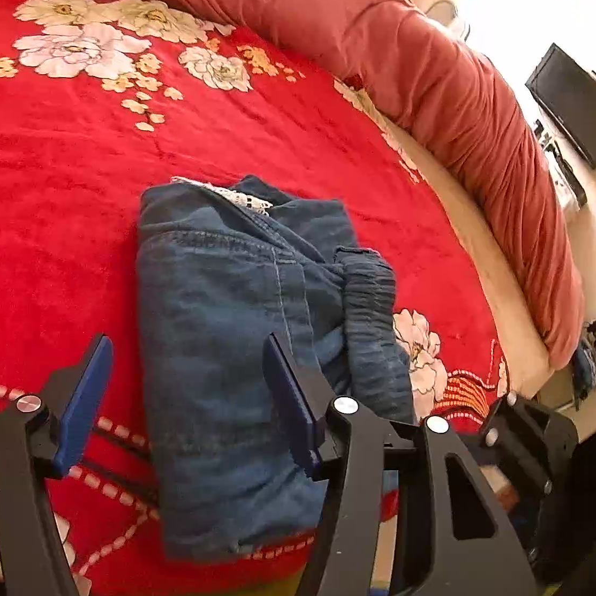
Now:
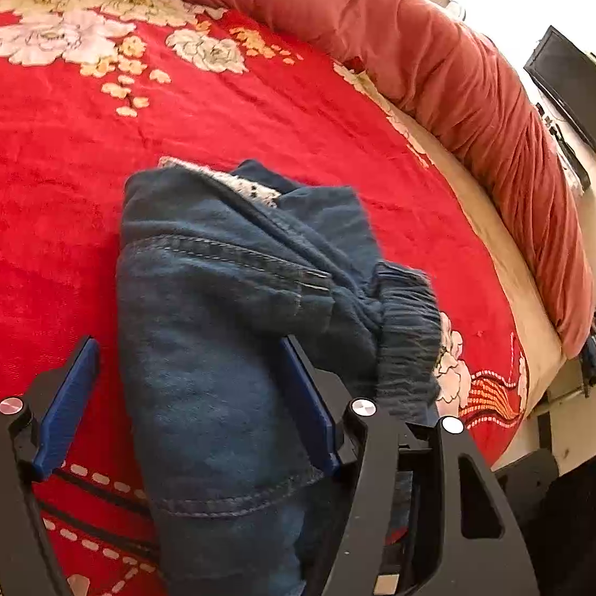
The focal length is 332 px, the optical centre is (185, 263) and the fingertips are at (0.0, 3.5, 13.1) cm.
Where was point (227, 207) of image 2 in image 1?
[226, 215]
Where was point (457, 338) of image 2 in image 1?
[435, 338]
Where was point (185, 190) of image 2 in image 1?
[191, 200]
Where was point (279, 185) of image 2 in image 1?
[275, 198]
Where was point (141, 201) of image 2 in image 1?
[155, 207]
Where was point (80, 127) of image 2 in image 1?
[104, 139]
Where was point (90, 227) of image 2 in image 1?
[115, 226]
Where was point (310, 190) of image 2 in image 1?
[301, 202]
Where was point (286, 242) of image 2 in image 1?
[277, 245]
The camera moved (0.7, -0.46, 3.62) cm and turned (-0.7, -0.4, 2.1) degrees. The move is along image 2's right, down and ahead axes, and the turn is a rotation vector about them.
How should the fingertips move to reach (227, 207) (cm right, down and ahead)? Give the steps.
Same point in image 1: (226, 215)
Lens distortion: small
Without the rotation = (226, 215) rotated by (0.7, 0.4, -2.1) degrees = (227, 209)
Disparity in y = 209 − 207 = 2 px, too small to triangulate
Estimated depth ≈ 14.1 cm
Right of the camera = (x − centre x) × depth / focal length = (227 − 185) × 14.1 / 332 = 1.8 cm
Down from the camera = (y − centre y) × depth / focal length = (207 − 263) × 14.1 / 332 = -2.4 cm
From the fingertips = (right, down, depth) − fingertips = (1.8, -2.4, 14.1) − (0.0, 3.5, 13.1) = (1.8, -5.9, 1.0) cm
Is that point where the fingertips would close? no
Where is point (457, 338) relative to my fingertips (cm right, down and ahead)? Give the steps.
Same point in image 1: (435, 338)
Lens distortion: too large to triangulate
Estimated depth ≈ 21.4 cm
Right of the camera ≈ 24.1 cm
Down from the camera ≈ 6.6 cm
From the fingertips = (right, down, depth) − fingertips = (24.1, 6.6, 21.4) − (0.0, 3.5, 13.1) = (24.1, 3.1, 8.3) cm
Is that point where the fingertips would close? no
